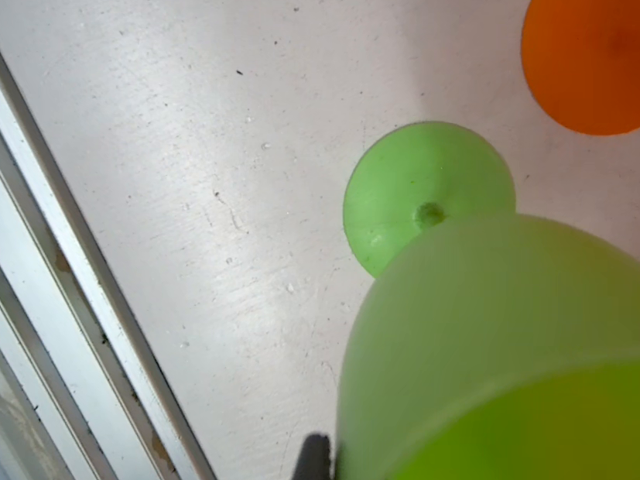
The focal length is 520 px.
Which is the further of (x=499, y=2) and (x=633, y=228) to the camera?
(x=633, y=228)

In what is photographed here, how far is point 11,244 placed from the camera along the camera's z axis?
24.1cm

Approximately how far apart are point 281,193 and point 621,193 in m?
0.151

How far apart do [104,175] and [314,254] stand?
0.321 ft

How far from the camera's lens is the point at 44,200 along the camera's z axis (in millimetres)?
233

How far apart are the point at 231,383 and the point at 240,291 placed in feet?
0.150

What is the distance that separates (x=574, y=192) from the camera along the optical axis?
226 mm

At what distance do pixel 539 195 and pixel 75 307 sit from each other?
0.218 m

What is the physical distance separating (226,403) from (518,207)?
0.538 feet

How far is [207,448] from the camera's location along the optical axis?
0.276 metres

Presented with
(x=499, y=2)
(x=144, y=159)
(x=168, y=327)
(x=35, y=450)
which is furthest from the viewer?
(x=35, y=450)

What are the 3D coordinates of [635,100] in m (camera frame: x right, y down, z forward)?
(0.134, -0.055, 0.210)

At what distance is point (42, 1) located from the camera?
20.4 centimetres

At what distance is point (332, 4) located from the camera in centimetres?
20.1

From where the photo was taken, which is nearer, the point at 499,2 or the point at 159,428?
the point at 499,2

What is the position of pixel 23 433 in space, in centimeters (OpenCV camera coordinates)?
(-14.4, 8.6, 27.2)

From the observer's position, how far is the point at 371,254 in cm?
23.4

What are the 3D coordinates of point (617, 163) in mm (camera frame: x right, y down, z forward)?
(131, -32, 222)

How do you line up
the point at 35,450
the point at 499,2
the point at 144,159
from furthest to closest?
the point at 35,450 → the point at 144,159 → the point at 499,2

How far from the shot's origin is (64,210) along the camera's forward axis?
0.235 meters

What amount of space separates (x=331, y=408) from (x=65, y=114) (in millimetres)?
176

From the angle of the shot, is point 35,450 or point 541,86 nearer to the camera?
point 541,86

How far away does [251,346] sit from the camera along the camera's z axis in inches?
10.10
